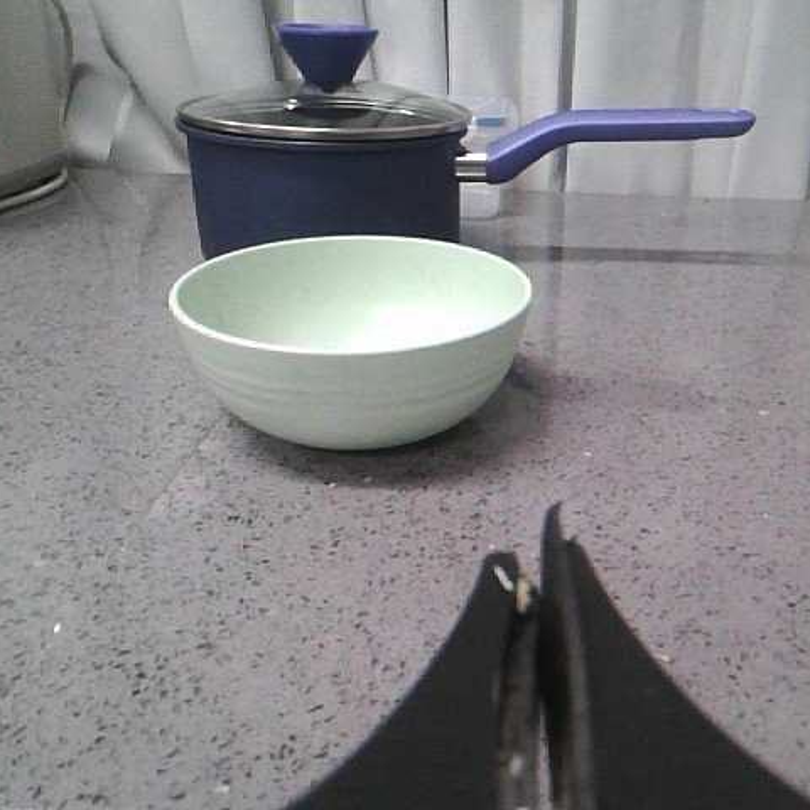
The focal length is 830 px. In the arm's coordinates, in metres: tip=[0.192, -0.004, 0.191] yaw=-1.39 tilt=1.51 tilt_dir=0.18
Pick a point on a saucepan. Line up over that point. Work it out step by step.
Saucepan: at (323, 171)
Going straight down, the gripper lands: below the picture
Error right in the picture ≈ -0.109 m
Error up in the picture ≈ 0.347 m
Picture right, in the arm's axes = (cos(yaw), sin(yaw)) = (cos(-1.39), sin(-1.39)) = (0.180, -0.984)
Picture up, in the arm's axes = (-sin(yaw), cos(yaw)) = (0.984, 0.180)
Move = error right * picture right + error up * picture up = -0.109 * (0.180, -0.984) + 0.347 * (0.984, 0.180) = (0.322, 0.170) m
New position = tip + move = (0.192, -0.004) + (0.322, 0.170) = (0.514, 0.166) m
Length of the move = sqrt(0.322^2 + 0.170^2) = 0.364 m
Lined up already (within 0.02 m)? 0.364 >= 0.02, so no
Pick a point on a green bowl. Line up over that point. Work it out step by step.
Green bowl: at (351, 336)
Going straight down, the gripper lands: below the picture
Error right in the picture ≈ -0.084 m
Error up in the picture ≈ 0.262 m
Picture right, in the arm's axes = (cos(yaw), sin(yaw)) = (cos(-1.39), sin(-1.39)) = (0.180, -0.984)
Picture up, in the arm's axes = (-sin(yaw), cos(yaw)) = (0.984, 0.180)
Move = error right * picture right + error up * picture up = -0.084 * (0.180, -0.984) + 0.262 * (0.984, 0.180) = (0.243, 0.130) m
New position = tip + move = (0.192, -0.004) + (0.243, 0.130) = (0.435, 0.126) m
Length of the move = sqrt(0.243^2 + 0.130^2) = 0.276 m
Lined up already (within 0.02 m)? 0.276 >= 0.02, so no
